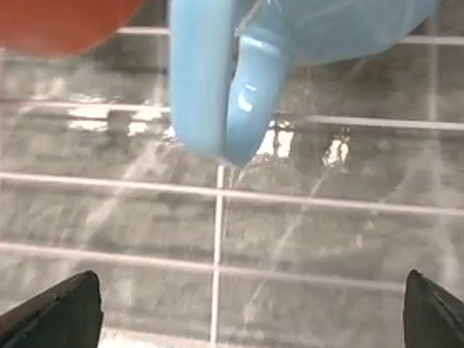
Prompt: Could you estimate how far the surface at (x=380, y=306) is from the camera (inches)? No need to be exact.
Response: 10

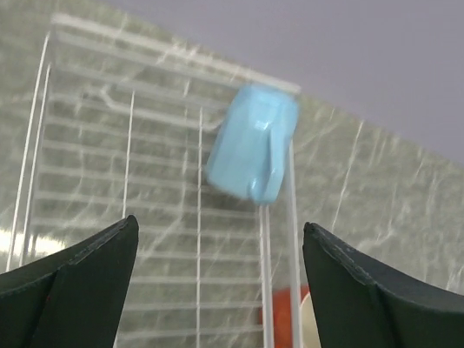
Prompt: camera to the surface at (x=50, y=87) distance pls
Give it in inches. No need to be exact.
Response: 16

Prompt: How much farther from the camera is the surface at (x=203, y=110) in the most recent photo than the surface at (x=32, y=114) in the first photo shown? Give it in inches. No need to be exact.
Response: 8

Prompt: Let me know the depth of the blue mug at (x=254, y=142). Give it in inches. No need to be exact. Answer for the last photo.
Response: 14

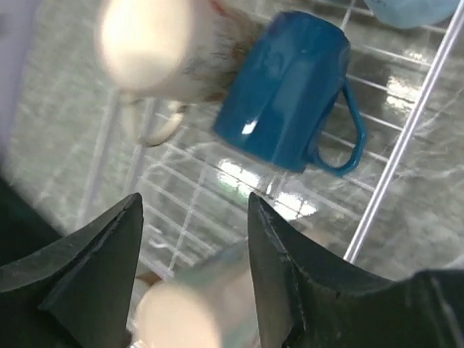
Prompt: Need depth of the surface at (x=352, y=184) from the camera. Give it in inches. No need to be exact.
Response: 15

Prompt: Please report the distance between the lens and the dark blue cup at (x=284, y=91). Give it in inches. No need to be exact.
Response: 11

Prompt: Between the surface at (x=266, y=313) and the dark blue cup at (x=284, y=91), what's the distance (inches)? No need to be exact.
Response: 8

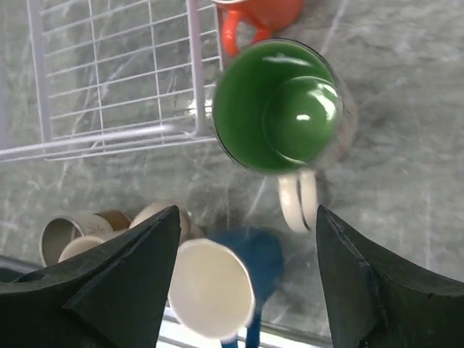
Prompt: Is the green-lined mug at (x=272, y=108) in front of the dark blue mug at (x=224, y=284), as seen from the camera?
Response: No.

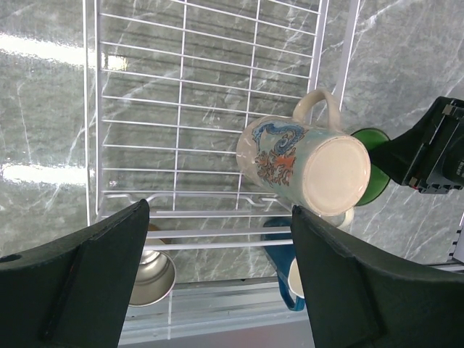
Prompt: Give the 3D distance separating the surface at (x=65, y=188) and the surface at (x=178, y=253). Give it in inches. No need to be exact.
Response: 7

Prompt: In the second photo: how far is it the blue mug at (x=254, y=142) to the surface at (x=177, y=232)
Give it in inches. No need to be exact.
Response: 6

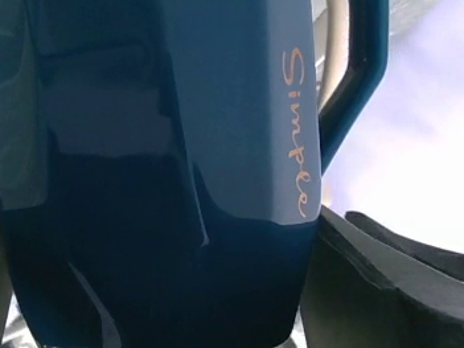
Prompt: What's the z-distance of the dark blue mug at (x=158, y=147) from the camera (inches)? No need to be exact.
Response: 4

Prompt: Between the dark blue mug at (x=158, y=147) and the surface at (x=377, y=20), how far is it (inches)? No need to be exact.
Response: 3

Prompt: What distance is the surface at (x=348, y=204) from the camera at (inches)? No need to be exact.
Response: 36

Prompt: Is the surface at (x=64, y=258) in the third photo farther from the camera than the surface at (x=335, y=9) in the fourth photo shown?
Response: No.

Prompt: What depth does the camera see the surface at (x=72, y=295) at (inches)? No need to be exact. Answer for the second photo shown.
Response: 4

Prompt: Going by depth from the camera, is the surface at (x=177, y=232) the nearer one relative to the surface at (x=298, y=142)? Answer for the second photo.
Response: Yes.

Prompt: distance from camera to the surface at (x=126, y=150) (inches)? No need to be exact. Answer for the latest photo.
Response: 4

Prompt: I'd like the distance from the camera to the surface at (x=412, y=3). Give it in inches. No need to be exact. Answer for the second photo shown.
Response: 16

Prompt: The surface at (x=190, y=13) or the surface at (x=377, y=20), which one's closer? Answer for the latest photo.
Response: surface at (x=190, y=13)

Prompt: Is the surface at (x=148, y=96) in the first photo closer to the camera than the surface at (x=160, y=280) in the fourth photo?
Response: No.

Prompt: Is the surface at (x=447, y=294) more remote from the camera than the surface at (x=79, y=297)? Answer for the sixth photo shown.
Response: No.

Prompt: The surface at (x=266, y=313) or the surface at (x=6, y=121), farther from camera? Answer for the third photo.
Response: surface at (x=6, y=121)

